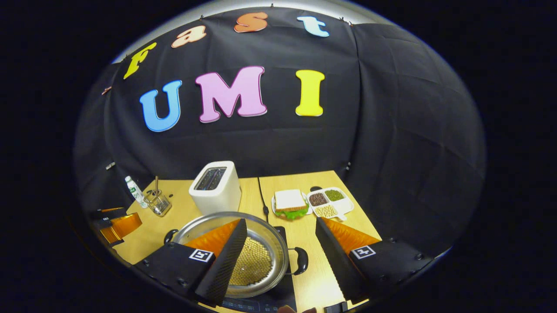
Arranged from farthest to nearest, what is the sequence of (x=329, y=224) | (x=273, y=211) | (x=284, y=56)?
(x=284, y=56)
(x=273, y=211)
(x=329, y=224)

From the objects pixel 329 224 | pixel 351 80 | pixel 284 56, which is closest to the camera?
pixel 329 224

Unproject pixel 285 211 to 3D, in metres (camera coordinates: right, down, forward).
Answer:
(0.022, 0.189, 0.429)

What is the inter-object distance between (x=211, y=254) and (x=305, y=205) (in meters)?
0.400

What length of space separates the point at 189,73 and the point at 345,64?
0.936 meters

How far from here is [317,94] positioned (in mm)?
683

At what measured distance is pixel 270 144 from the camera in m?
0.778

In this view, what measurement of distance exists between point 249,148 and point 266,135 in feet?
0.414

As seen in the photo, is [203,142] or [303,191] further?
[203,142]

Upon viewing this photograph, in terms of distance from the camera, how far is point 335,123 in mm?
777

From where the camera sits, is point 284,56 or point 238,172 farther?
point 238,172

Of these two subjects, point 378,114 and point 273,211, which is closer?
point 273,211

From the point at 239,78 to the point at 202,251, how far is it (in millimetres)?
775

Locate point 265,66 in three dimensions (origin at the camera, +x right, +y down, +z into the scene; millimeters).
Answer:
(-67, -558, 580)

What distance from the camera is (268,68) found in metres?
0.589

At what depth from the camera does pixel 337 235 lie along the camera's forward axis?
3.72 inches

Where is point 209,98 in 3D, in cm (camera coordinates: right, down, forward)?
(-36.4, -36.5, 61.1)

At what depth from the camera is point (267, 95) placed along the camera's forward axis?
25.81 inches

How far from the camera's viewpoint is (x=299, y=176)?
701 millimetres

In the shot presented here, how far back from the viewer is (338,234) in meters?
0.097

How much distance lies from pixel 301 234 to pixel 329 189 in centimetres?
25.3

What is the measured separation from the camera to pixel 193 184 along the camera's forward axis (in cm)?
40.7

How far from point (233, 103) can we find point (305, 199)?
618mm
